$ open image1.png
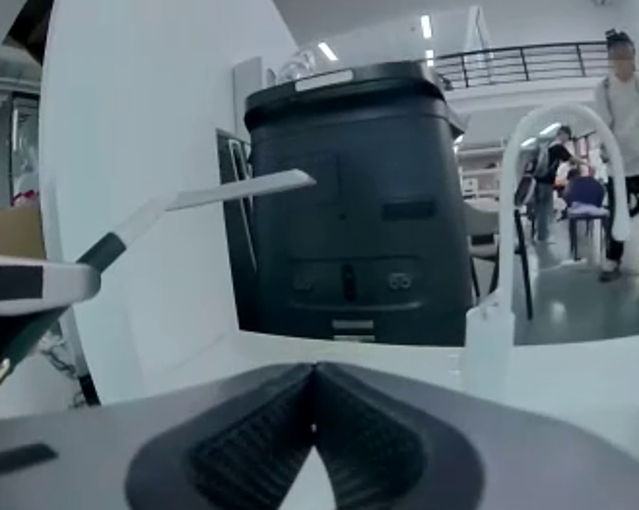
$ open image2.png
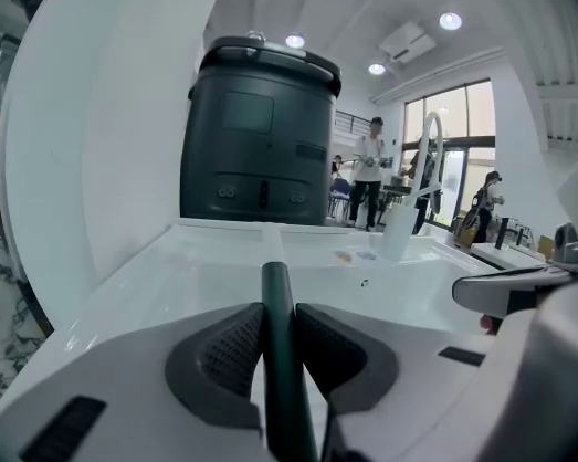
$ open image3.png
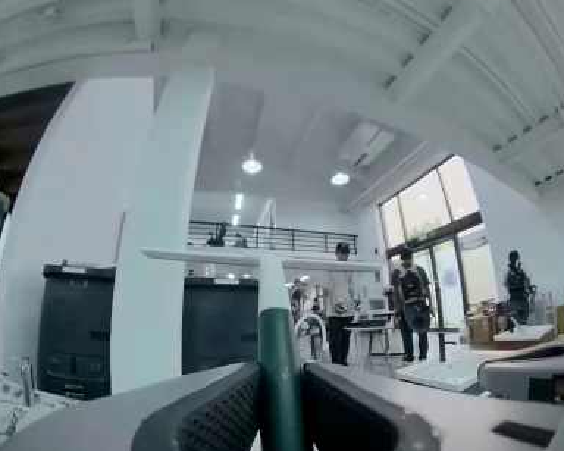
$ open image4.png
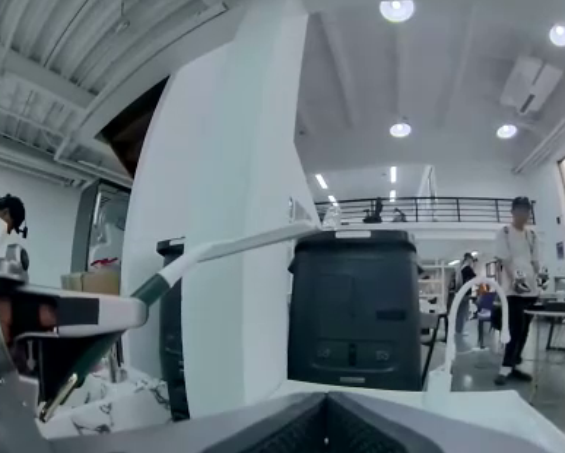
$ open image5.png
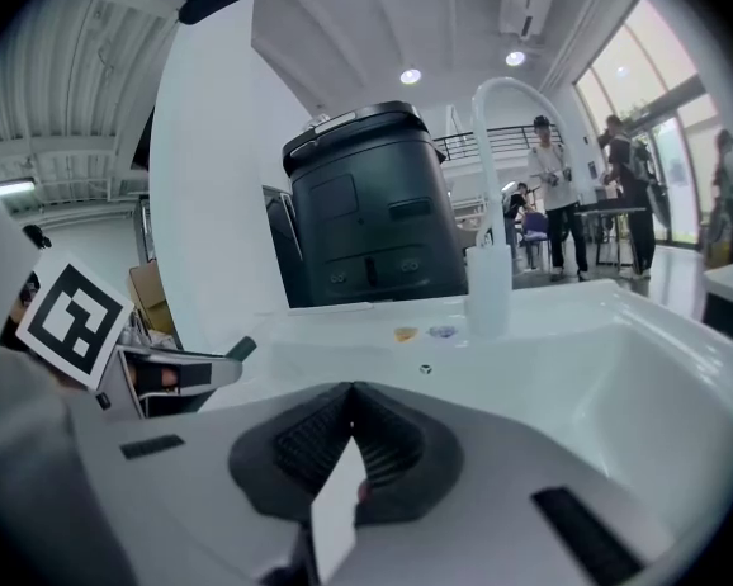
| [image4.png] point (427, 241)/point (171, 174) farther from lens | point (427, 241) |
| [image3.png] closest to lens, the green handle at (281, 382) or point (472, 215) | the green handle at (281, 382) |
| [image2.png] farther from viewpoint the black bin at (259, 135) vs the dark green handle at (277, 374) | the black bin |
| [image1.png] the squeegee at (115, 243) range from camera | 196 mm |
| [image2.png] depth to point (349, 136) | 5368 mm |
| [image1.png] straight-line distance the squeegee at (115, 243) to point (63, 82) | 457 mm |
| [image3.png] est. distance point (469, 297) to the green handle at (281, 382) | 6148 mm |
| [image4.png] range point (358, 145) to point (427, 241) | 3245 mm |
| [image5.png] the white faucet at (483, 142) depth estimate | 170 mm |
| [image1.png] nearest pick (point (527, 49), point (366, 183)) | point (366, 183) |
